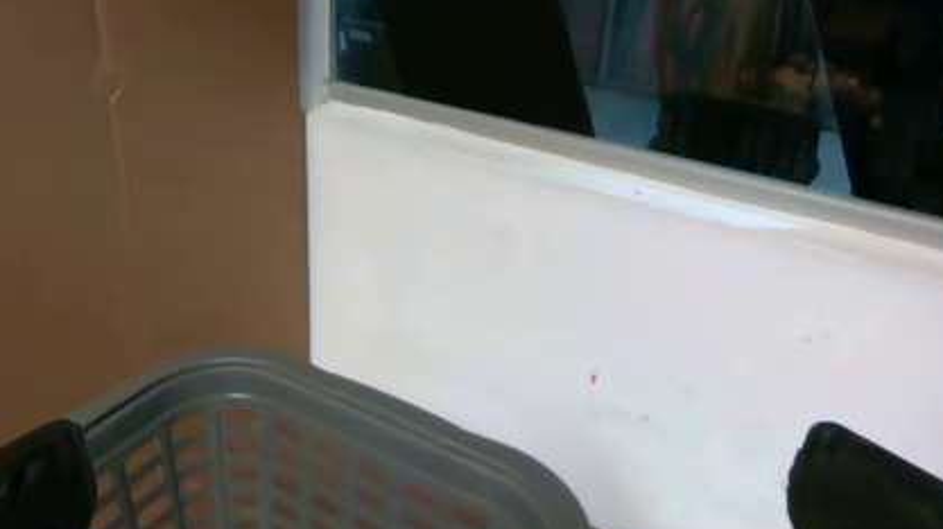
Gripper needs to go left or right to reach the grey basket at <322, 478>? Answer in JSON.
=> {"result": "left"}
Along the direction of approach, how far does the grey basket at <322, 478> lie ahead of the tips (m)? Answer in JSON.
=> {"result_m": 0.286}
